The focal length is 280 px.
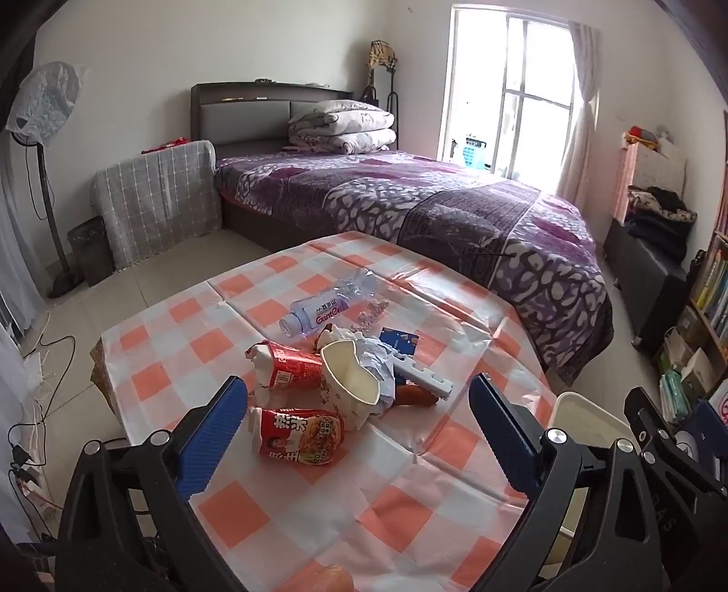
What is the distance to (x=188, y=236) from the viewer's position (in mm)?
1283

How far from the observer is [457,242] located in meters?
0.627

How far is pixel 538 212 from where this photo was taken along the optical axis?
868mm

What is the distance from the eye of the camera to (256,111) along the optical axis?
1527 mm

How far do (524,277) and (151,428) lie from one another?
0.720 m

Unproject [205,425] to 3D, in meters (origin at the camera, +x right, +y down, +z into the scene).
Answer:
(-0.049, 0.040, 0.074)

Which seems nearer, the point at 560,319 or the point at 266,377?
the point at 266,377

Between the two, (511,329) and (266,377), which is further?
(511,329)

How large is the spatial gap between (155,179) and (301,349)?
1.262 m

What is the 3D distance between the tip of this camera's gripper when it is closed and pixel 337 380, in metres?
0.127

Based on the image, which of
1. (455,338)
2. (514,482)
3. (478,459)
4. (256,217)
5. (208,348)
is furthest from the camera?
(256,217)

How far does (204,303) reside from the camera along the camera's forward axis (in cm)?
45.4

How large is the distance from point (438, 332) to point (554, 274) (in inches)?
13.02

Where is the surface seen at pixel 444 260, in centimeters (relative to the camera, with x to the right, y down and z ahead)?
(20.7, -9.9, 64.9)

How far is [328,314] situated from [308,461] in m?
0.213

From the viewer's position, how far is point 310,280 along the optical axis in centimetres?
53.5

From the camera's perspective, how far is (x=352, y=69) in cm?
201.1

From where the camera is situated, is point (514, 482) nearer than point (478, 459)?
Yes

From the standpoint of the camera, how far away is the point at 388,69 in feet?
7.042

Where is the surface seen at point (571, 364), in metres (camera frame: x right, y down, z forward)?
(0.488, 0.144, 0.495)

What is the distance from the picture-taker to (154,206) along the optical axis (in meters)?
1.049

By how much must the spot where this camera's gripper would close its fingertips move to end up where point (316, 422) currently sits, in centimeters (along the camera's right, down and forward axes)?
(-3.9, 7.8, 11.3)

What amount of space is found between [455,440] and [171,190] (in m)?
1.502

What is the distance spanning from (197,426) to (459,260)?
642mm

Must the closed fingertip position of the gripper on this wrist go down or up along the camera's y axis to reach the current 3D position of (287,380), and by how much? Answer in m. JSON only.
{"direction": "down", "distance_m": 0.048}

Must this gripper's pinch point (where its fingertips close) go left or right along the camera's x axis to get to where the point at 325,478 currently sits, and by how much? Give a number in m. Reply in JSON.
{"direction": "left", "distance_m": 0.033}

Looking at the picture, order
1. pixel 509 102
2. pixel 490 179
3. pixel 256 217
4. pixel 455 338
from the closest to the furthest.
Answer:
pixel 455 338 < pixel 256 217 < pixel 490 179 < pixel 509 102
